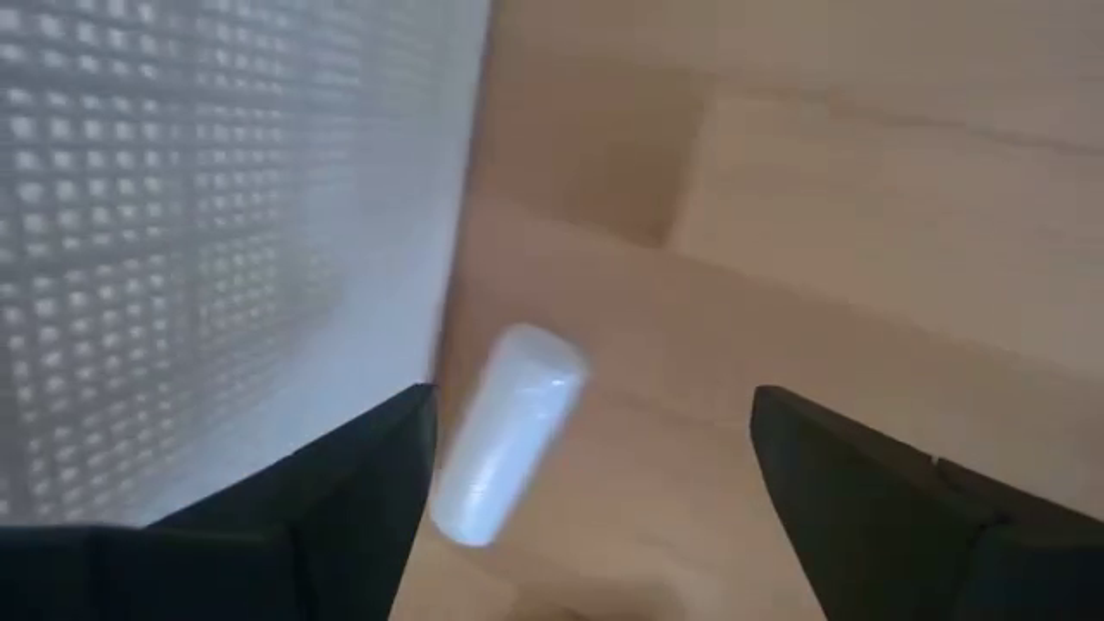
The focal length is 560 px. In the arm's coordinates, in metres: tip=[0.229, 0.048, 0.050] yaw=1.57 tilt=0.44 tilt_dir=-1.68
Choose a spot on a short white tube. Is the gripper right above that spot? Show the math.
Short white tube: pixel (535, 371)
Going straight down, the gripper lands at: (670, 318)
Gap right in the picture ≈ -0.039 m
Gap up in the picture ≈ -0.022 m
Picture right, in the arm's axes = (cos(yaw), sin(yaw)) = (cos(1.57), sin(1.57)) = (0.001, 1.000)
Picture up, in the arm's axes = (-sin(yaw), cos(yaw)) = (-1.000, 0.001)
Move = gap right × picture right + gap up × picture up = -0.039 × (0.001, 1.000) + (-0.022) × (-1.000, 0.001) = (0.022, -0.039) m
Target = tip + move = (0.229, 0.048) + (0.022, -0.039) = (0.251, 0.009) m
Length of the move = √(0.022² + (-0.039)²) = 0.045 m
Lined up (within 0.02 m)? 0.045 ≥ 0.02, so no
